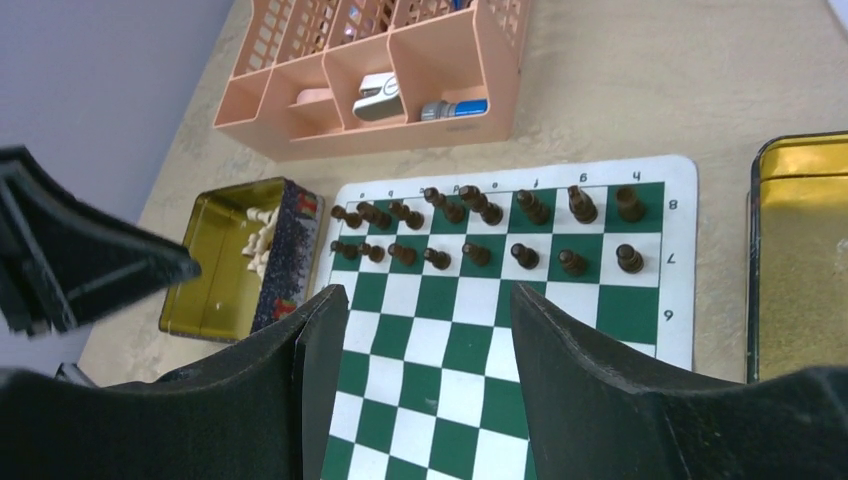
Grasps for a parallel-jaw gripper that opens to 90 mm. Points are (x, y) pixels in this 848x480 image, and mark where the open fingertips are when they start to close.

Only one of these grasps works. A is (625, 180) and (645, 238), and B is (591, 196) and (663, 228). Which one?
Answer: A

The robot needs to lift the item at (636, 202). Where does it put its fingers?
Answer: [[629, 184], [638, 236]]

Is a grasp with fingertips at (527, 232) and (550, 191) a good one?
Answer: Yes

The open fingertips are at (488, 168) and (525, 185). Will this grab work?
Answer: No

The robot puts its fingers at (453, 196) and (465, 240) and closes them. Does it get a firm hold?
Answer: No

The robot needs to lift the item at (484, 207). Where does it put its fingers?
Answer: [[467, 215], [501, 196]]

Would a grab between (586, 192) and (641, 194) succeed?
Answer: No

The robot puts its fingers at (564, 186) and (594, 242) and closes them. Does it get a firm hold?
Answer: Yes

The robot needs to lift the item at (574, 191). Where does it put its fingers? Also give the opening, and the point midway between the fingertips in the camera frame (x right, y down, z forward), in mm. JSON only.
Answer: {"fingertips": [[584, 247], [589, 175]], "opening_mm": 55, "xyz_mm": [110, -26, 308]}

